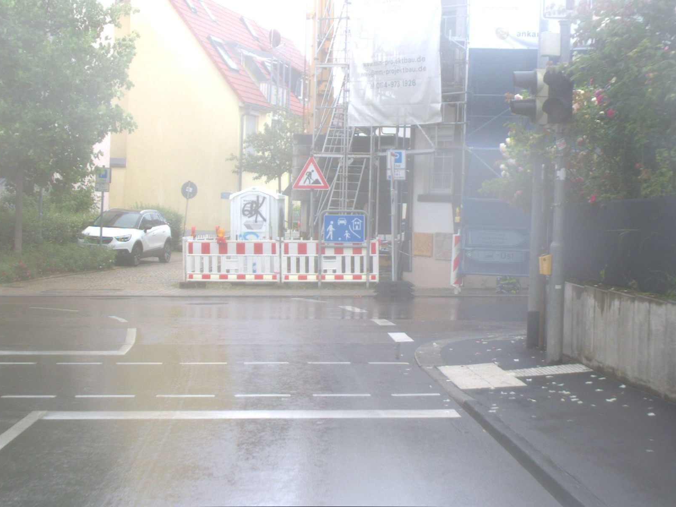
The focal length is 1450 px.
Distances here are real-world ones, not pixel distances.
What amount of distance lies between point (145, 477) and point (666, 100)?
16.4 feet

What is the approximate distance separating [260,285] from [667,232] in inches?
824

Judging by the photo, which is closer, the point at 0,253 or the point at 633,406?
the point at 633,406

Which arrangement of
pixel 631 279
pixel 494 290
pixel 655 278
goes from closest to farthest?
pixel 655 278 < pixel 631 279 < pixel 494 290

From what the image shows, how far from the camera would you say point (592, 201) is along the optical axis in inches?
624

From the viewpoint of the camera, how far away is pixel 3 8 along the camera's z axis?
35512mm

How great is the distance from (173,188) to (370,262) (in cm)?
2247

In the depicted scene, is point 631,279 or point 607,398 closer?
point 607,398

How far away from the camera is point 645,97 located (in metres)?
11.8

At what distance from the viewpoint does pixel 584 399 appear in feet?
39.4

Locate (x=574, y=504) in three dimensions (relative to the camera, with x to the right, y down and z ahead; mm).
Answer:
(1273, 1340, 7823)

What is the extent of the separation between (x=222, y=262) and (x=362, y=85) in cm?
667

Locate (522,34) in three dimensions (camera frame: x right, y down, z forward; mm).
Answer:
(3789, -4453, 29720)

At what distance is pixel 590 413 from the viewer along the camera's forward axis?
36.5 ft

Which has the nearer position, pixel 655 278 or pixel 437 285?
pixel 655 278

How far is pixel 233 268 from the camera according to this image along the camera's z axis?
32.0 m

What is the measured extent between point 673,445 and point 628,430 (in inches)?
29.5

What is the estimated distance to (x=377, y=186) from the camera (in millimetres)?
36297

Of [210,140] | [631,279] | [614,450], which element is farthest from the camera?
[210,140]

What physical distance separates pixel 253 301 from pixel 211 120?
26620 millimetres

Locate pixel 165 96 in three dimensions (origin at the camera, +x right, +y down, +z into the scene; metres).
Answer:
(-6.91, -6.24, 57.83)

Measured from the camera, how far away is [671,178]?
44.5 feet

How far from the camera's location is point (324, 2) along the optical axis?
129 ft
